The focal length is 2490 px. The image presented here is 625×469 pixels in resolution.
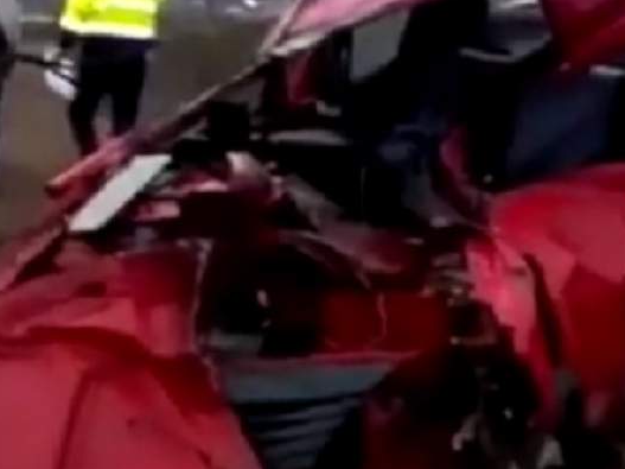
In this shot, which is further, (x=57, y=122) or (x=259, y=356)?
(x=57, y=122)

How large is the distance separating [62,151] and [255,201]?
29.1 ft

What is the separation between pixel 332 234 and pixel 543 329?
0.71 m

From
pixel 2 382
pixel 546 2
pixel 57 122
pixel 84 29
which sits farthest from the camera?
pixel 57 122

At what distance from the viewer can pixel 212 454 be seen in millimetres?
5789

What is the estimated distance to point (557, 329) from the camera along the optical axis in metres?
6.43

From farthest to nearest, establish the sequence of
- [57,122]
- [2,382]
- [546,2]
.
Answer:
1. [57,122]
2. [546,2]
3. [2,382]

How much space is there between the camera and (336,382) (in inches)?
243

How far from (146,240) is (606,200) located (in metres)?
1.30

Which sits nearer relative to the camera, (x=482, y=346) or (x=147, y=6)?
(x=482, y=346)

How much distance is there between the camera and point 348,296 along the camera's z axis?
6.46 meters

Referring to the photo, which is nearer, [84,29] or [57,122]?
[84,29]

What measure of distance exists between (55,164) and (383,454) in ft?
28.1

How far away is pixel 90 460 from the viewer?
5825mm

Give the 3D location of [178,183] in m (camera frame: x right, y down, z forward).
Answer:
(-0.37, -0.14, 6.90)

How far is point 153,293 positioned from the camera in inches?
248

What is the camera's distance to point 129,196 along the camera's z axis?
680cm

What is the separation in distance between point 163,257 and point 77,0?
23.0ft

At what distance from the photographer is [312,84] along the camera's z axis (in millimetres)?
7772

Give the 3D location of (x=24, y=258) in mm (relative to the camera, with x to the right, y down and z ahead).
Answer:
(-811, 67, 7003)

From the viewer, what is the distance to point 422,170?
6905 mm

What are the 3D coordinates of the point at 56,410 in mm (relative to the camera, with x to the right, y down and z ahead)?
(-612, 419, 5939)

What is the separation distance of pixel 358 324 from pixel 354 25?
136 centimetres
